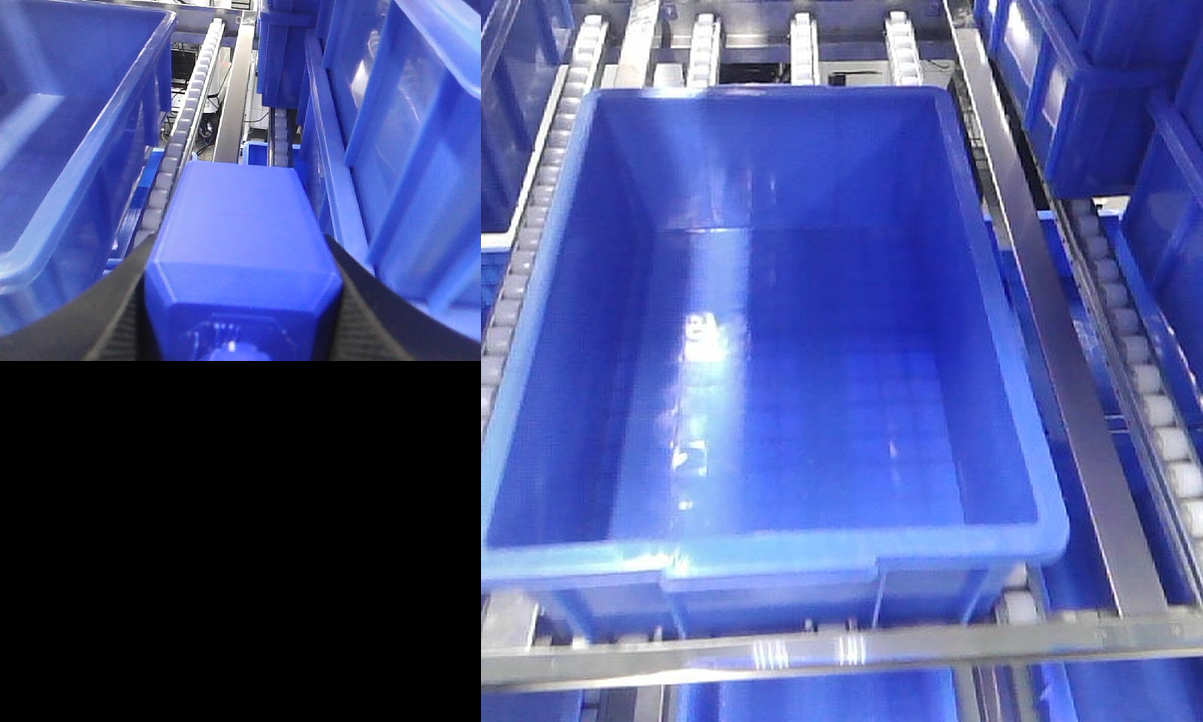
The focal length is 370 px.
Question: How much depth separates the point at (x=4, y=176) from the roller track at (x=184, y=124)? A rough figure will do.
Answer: Just about 13 cm.

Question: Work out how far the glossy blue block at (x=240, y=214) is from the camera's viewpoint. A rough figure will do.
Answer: It's roughly 11 cm from the lens.

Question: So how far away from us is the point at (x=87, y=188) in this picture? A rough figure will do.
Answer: Roughly 30 cm from the viewpoint.

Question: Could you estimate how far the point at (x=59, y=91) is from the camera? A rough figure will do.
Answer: 66 cm from the camera.

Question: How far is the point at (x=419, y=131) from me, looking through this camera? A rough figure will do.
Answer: It's 18 cm away.

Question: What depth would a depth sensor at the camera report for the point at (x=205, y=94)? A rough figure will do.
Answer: It's about 72 cm away.

